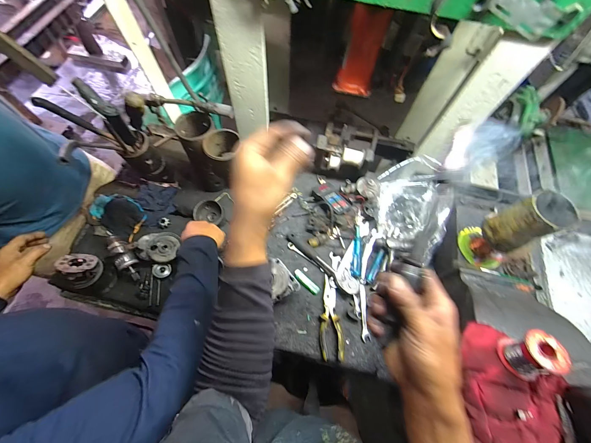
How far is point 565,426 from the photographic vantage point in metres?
0.324

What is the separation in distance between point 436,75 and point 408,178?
1.716ft

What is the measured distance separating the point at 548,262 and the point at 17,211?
4.819 ft

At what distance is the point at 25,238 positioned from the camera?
57.5cm

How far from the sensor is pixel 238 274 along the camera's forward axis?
28.8 centimetres

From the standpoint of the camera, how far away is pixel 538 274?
71.0 cm

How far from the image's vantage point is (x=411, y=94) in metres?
1.141

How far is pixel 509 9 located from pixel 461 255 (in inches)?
18.93

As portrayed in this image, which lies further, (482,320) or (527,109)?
(527,109)

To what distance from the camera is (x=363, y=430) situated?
1073mm

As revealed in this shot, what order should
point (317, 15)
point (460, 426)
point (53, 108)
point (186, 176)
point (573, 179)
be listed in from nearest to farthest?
point (460, 426)
point (53, 108)
point (186, 176)
point (573, 179)
point (317, 15)

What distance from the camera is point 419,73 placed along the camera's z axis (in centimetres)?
107.0

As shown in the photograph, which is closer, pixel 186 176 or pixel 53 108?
pixel 53 108

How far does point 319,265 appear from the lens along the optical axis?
2.256ft

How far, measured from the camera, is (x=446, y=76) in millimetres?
920

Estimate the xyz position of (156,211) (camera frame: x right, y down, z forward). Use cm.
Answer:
(-40.5, -2.9, 72.2)

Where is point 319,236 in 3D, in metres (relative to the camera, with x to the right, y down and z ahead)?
(0.070, 0.044, 0.712)

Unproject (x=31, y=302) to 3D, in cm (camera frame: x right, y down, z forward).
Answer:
(-152.6, 46.5, 143.0)

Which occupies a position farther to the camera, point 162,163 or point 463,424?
point 162,163

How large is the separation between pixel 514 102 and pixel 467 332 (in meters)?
0.799

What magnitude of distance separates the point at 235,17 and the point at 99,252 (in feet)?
2.340

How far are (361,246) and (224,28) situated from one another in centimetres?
68.2

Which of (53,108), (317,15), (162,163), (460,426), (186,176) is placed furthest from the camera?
(317,15)
